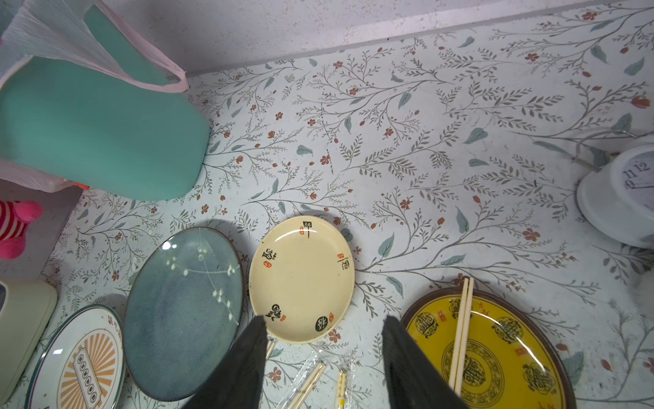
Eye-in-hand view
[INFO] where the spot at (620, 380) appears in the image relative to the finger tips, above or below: below
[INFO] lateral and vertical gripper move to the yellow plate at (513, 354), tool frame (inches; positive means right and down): 7, 6
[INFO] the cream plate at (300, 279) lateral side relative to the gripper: left
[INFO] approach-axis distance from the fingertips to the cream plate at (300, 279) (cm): 18
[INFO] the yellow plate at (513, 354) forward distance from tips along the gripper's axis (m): 0.08
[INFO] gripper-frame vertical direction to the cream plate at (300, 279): down
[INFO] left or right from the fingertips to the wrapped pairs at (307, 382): left
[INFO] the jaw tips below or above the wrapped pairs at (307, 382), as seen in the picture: above
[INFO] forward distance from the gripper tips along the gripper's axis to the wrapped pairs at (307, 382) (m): 0.09
